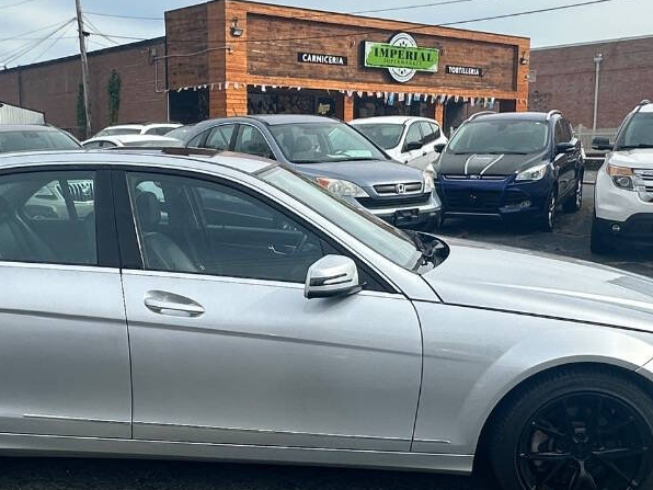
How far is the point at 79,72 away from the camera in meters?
42.8

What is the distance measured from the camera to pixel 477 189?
1211 cm

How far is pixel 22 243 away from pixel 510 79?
40921 millimetres

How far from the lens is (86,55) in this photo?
35775mm

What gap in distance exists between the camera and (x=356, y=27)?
115 feet

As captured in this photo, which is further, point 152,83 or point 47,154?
point 152,83

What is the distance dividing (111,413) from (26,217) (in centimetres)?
98

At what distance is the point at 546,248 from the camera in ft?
36.4

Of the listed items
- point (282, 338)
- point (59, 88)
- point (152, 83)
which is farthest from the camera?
point (59, 88)

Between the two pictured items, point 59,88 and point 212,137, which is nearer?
point 212,137

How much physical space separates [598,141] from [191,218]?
8.36m

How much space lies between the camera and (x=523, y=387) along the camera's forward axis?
3556 millimetres

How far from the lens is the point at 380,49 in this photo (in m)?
35.8

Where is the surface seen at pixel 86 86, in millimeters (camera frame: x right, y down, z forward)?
(-10068, -6633, 35192)

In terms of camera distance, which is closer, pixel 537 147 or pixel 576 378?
pixel 576 378

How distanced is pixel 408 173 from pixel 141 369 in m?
7.70

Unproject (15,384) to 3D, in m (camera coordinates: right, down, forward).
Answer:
(-1.37, 0.61, 3.60)

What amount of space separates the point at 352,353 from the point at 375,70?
1316 inches

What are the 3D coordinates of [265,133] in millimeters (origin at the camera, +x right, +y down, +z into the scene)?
(-799, -1430, 11028)

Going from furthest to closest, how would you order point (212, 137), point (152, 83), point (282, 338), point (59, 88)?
point (59, 88)
point (152, 83)
point (212, 137)
point (282, 338)

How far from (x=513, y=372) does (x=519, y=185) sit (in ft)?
28.8

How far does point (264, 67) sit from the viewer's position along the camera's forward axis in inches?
1256

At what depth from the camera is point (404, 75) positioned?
122 ft
